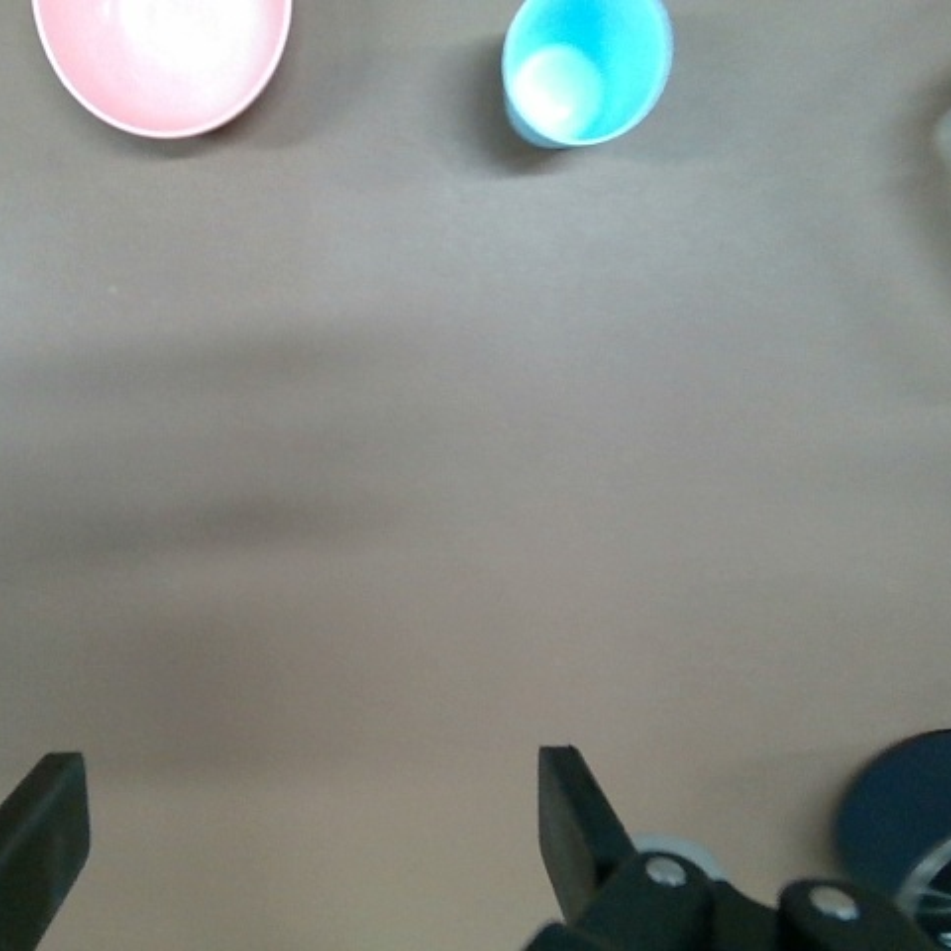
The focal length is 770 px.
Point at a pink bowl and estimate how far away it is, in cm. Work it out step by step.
Location: (157, 68)
Edge pixels: (54, 69), (274, 69)
Size in pixels = 274 − 54 = 220 px
Physical size ≈ 12.3 cm
Distance from the camera = focal length × physical size ÷ size in pixels = 770 × 12.3 ÷ 220 = 43.0 cm
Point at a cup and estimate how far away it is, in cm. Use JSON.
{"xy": [585, 60], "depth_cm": 43.5}
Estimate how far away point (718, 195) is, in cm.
45.3
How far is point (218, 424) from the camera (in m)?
0.506
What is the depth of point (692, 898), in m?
0.098
